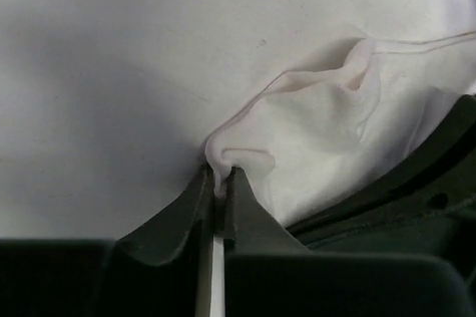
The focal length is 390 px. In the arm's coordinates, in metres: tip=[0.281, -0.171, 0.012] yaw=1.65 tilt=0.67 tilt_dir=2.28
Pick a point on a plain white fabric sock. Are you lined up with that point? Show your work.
Plain white fabric sock: at (324, 131)
Spot straight below the gripper: (215, 167)
Error right in the picture ≈ 0.049 m
Error up in the picture ≈ 0.005 m
Picture right, in the arm's axes = (cos(yaw), sin(yaw)) = (cos(1.65), sin(1.65)) = (-0.079, 0.997)
Picture up, in the arm's axes = (-sin(yaw), cos(yaw)) = (-0.997, -0.079)
Move = error right * picture right + error up * picture up = 0.049 * (-0.079, 0.997) + 0.005 * (-0.997, -0.079) = (-0.009, 0.048) m
Target = tip + move = (0.281, -0.171) + (-0.009, 0.048) = (0.272, -0.123) m
Distance to move = sqrt((-0.009)^2 + 0.048^2) = 0.049 m
Lined up (within 0.02 m)? 0.049 >= 0.02, so no
